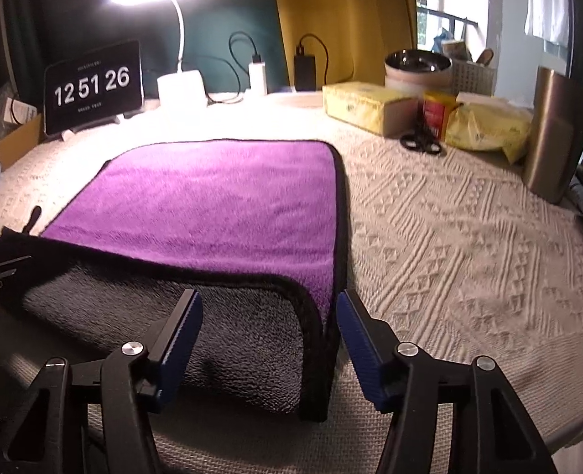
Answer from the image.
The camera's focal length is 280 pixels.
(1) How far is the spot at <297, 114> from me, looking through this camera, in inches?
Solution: 16.8 in
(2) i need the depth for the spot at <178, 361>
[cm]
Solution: 7.9 cm
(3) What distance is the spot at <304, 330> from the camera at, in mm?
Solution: 125 mm
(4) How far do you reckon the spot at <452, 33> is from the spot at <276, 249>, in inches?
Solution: 97.4 in
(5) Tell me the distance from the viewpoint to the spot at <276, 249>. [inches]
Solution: 7.7 in
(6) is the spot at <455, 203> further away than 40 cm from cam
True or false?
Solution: False
